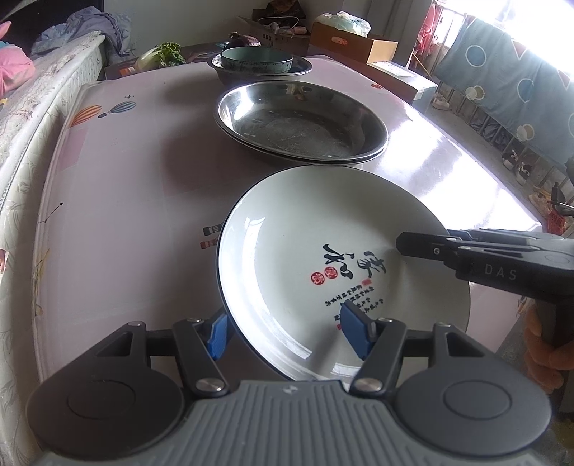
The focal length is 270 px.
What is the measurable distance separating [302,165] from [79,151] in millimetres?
279

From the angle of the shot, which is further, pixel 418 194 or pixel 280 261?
pixel 418 194

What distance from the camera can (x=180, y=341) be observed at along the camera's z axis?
7.9 cm

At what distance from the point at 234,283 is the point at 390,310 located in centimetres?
10.6

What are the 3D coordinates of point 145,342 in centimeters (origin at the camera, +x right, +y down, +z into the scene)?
(-4.8, 3.4, 7.7)

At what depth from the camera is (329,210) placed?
0.672 ft

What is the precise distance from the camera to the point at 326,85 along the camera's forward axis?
1.401 ft

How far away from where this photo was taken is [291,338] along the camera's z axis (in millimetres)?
148

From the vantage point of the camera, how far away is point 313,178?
20.5cm

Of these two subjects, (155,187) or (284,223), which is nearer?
(284,223)

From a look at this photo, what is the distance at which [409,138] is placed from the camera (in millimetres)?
356

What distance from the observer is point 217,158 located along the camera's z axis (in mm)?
257

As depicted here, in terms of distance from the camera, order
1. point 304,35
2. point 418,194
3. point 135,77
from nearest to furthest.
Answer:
1. point 418,194
2. point 135,77
3. point 304,35

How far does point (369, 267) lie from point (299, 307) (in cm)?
6.1

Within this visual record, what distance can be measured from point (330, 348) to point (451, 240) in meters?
0.111

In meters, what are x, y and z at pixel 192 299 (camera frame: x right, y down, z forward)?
(-0.064, 0.038, 0.168)

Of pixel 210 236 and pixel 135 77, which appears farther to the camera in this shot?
pixel 135 77

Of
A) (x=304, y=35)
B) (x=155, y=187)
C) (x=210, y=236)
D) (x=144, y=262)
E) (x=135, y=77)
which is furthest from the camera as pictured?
(x=304, y=35)

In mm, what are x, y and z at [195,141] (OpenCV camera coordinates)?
(-103, -112, 270)

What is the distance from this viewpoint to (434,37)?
172.9cm

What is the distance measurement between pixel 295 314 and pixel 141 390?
11.5 centimetres

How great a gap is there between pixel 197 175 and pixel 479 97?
2528 millimetres

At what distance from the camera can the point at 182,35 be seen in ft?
4.194
